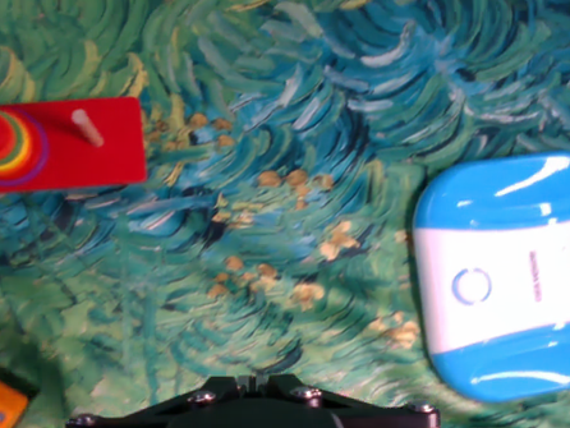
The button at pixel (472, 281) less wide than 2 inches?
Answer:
yep
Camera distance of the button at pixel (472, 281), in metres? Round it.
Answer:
0.41 metres
